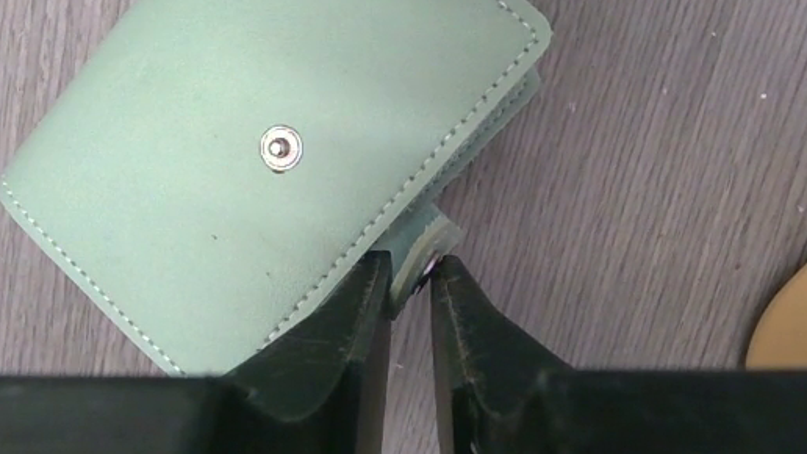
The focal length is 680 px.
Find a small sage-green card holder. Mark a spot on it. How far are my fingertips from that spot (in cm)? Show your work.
Where the fingertips would meet: pixel (406, 269), depth ≈ 14.9 cm
Small sage-green card holder: pixel (324, 22), depth ≈ 12.9 cm
Ahead = object depth - fingertip depth = 12.9 - 14.9 = -2.0 cm
Right of the fingertips ≈ -1.5 cm
Down from the fingertips ≈ -4.9 cm
Distance = √(ahead² + right² + down²) = √((-2.0)² + (-1.5)² + (-4.9)²) = 5.5 cm
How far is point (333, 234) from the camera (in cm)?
13.2
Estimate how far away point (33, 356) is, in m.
0.174
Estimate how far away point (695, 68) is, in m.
0.166
